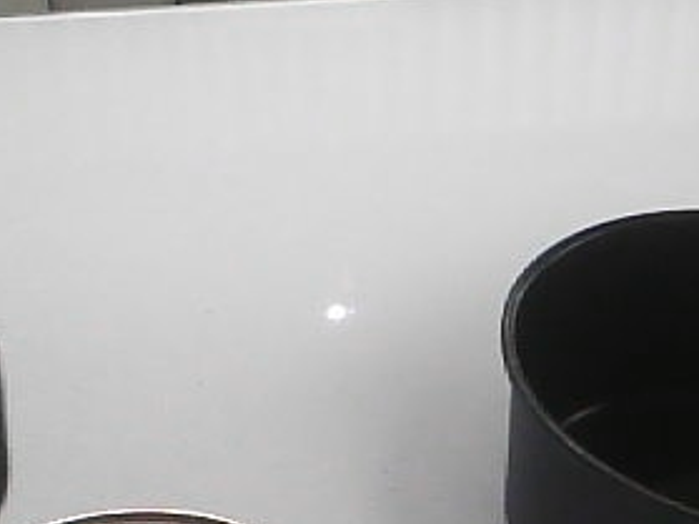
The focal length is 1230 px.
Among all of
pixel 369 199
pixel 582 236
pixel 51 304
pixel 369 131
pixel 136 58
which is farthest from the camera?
pixel 136 58

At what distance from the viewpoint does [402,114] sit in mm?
734

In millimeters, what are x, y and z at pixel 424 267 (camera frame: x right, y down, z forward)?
(36, 2, 598)

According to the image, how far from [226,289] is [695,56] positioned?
38.9 centimetres

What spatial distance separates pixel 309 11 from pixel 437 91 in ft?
0.511

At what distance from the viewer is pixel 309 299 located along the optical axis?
577 mm

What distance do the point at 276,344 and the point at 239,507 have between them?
3.82 inches

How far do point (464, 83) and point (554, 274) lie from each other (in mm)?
343

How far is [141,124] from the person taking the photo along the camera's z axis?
2.382 feet

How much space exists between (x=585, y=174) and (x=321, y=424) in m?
0.248

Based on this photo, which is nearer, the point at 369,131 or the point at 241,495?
the point at 241,495

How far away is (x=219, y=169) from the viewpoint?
0.681 meters

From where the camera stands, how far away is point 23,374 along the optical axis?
535 millimetres

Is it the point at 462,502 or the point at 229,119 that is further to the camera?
the point at 229,119

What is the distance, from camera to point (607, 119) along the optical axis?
73.0 cm

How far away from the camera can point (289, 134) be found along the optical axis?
714 mm

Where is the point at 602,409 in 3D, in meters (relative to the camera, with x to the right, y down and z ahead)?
(0.100, 0.058, 0.495)

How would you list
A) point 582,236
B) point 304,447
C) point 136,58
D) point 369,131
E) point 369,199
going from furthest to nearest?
1. point 136,58
2. point 369,131
3. point 369,199
4. point 304,447
5. point 582,236

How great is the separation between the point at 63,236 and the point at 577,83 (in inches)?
13.21

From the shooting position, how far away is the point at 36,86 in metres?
0.765

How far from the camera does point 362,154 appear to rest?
69.4 centimetres

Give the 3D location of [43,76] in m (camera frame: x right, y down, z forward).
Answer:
(-0.193, -0.117, 0.779)

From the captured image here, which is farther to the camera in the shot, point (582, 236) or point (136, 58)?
point (136, 58)
